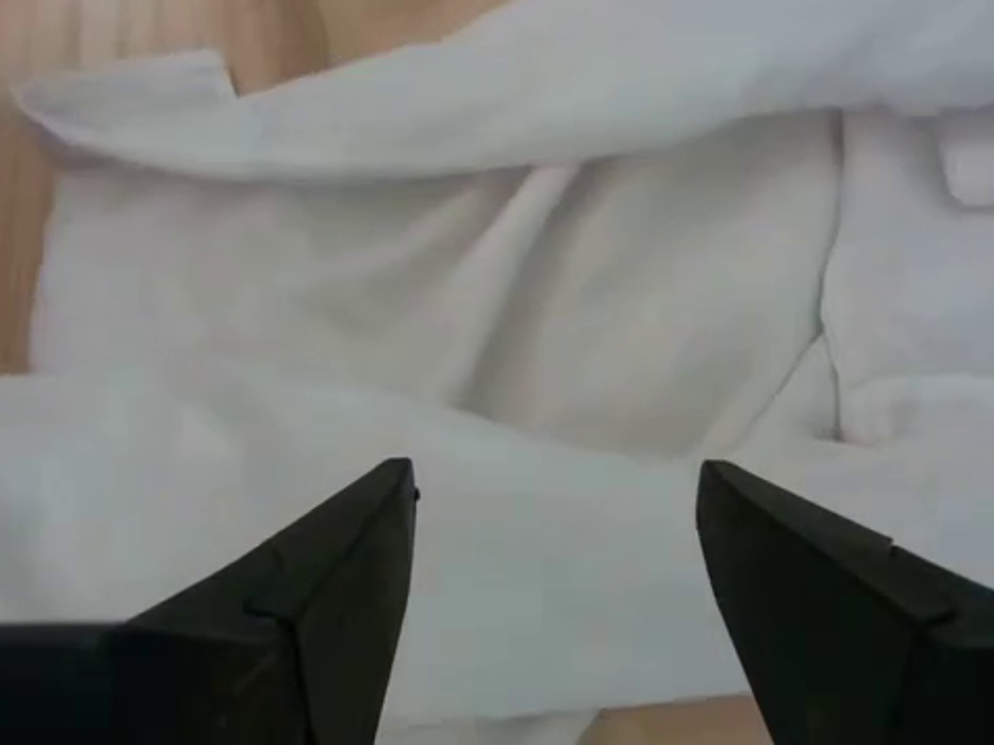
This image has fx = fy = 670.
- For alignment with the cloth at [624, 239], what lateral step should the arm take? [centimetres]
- Right: 3.1 centimetres
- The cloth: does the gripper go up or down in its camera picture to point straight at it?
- Up
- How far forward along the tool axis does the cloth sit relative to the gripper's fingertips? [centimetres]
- About 15.6 centimetres
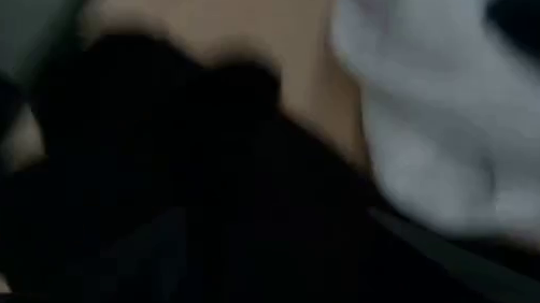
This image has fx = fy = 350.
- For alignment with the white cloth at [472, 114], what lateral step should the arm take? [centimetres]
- Right: 10.4 centimetres
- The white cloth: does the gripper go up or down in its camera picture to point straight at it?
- Up
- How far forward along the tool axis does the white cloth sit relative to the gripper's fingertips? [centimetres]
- About 7.1 centimetres
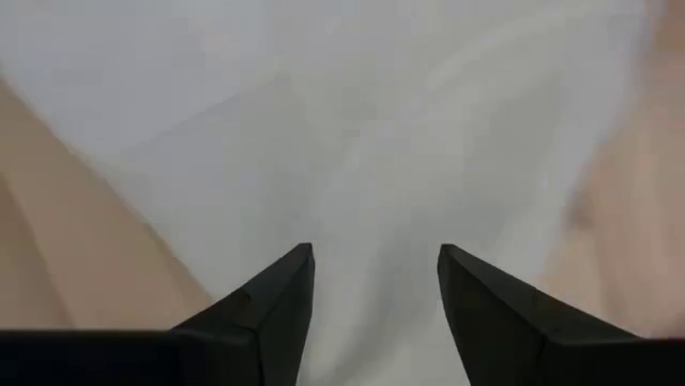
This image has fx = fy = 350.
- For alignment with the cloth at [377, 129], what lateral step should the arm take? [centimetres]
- Right: 0.6 centimetres
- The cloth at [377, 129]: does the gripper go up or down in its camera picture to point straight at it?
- Up
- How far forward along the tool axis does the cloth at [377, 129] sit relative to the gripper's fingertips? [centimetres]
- About 7.8 centimetres
